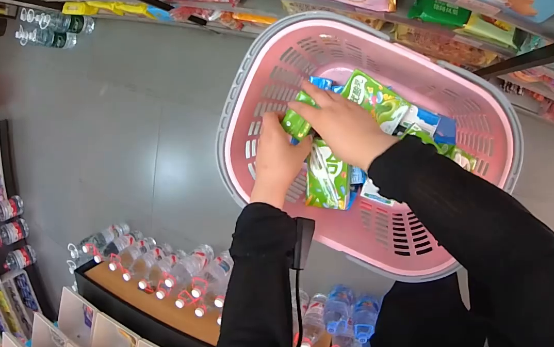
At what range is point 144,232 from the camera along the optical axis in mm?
1546

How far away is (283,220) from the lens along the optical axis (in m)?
0.375

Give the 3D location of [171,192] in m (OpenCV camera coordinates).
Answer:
(-0.498, 0.097, 1.431)

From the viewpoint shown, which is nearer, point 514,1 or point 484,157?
point 514,1

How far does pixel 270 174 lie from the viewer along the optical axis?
398 millimetres

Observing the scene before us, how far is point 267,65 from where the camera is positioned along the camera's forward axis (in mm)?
440

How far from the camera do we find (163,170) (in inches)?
54.88

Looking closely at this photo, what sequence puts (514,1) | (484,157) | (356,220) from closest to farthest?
1. (514,1)
2. (484,157)
3. (356,220)

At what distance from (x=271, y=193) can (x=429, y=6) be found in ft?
1.258

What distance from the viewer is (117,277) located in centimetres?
122.4

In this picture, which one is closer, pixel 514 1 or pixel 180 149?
pixel 514 1

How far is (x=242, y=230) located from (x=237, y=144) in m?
0.151

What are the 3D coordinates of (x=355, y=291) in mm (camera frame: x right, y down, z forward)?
(320, 510, 1266)

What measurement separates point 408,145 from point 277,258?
0.190 metres

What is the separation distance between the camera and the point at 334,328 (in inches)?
40.93

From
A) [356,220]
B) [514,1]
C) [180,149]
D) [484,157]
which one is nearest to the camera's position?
[514,1]

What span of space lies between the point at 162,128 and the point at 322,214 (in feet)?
3.442

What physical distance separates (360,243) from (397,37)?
18.99 inches

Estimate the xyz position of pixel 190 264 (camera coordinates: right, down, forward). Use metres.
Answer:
(-0.363, 0.377, 1.247)

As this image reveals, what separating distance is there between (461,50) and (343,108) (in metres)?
0.403

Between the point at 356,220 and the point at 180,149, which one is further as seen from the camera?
the point at 180,149

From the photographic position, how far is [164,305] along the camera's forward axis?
1.148m

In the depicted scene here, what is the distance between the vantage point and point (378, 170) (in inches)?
12.47
